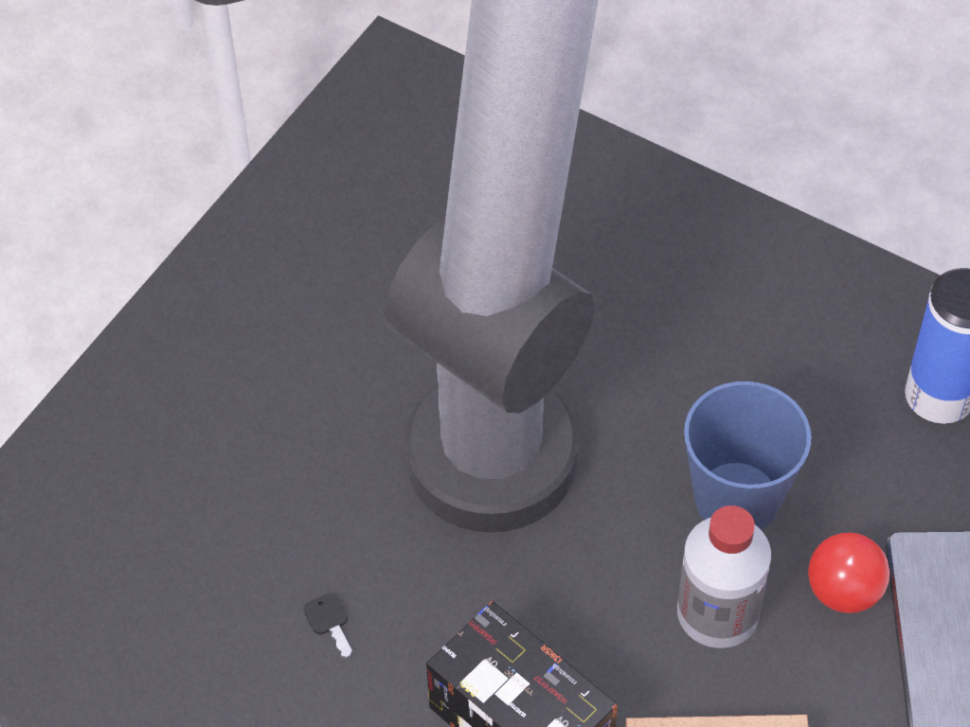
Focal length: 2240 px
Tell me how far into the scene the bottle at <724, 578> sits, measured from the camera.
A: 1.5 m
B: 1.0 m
A
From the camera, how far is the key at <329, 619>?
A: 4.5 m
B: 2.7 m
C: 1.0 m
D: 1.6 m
D
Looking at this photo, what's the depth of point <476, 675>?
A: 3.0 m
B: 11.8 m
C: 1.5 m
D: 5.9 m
C
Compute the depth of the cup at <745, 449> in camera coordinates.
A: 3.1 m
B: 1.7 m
B
